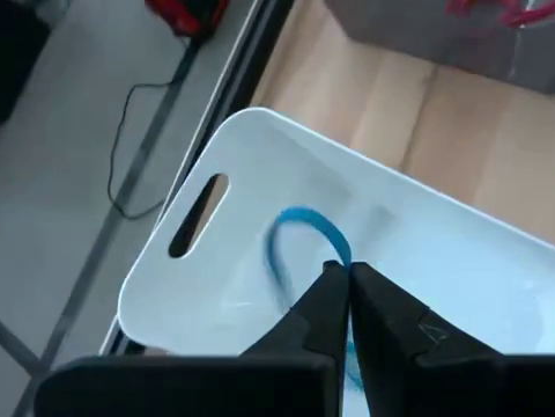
(1) Depth estimate for the point at [53, 110], please. Use centimetres.
Solution: 201.2 centimeters
(2) Depth estimate for the point at [5, 187], please. Use centimetres.
Solution: 202.5 centimeters
(3) Depth estimate for the point at [468, 159], please. Use centimetres.
Solution: 22.0 centimeters
(4) Depth estimate for the point at [476, 221], please. Use centimetres.
Solution: 14.6 centimeters
(5) Depth estimate for the point at [530, 283], please. Use centimetres.
Solution: 18.8 centimeters
(6) Depth estimate for the point at [302, 75], please. Use centimetres.
Solution: 29.3 centimeters
